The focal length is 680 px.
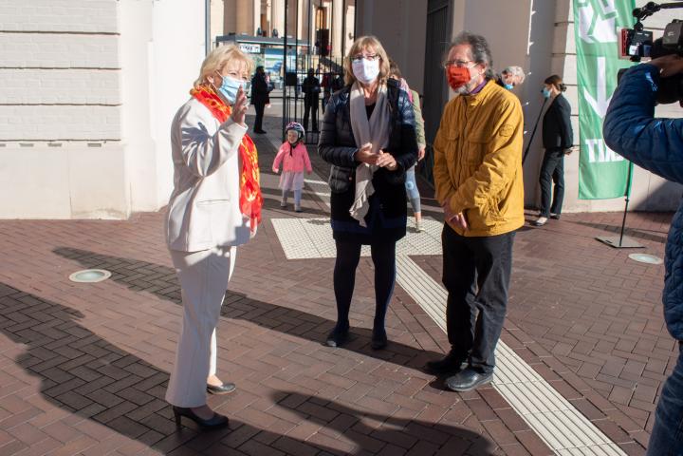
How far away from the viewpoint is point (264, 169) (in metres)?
12.8

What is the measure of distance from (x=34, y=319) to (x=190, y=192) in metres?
2.51

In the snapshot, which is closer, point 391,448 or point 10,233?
point 391,448

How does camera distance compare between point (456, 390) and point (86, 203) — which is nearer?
point (456, 390)

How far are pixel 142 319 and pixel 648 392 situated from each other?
3632mm

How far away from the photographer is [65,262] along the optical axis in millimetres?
6637

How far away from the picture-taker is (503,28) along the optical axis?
9680mm

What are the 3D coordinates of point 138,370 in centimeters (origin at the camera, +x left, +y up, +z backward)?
(132, -92, -439)

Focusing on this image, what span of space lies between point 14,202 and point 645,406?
723cm

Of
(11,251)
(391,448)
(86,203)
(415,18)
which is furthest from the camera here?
(415,18)

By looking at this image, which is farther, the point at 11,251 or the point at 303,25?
the point at 303,25

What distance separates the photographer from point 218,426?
12.1 ft

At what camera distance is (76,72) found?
7988mm

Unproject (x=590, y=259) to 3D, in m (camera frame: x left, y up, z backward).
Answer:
(-2.69, -0.34, -7.29)

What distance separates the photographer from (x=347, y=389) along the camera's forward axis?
4.18 meters

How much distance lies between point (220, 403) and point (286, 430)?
0.50 metres

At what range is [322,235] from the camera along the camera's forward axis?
803cm

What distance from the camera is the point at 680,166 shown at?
2.11 m

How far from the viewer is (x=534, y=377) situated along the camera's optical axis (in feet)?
14.6

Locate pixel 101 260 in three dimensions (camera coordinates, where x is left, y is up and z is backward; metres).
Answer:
(2.39, -0.33, -6.74)

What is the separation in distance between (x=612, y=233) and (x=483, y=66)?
17.7 ft

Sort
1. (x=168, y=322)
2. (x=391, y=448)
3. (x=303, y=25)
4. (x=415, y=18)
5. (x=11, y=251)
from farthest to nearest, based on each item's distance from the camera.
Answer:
(x=303, y=25) > (x=415, y=18) > (x=11, y=251) > (x=168, y=322) > (x=391, y=448)

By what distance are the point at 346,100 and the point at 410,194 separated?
3562 millimetres
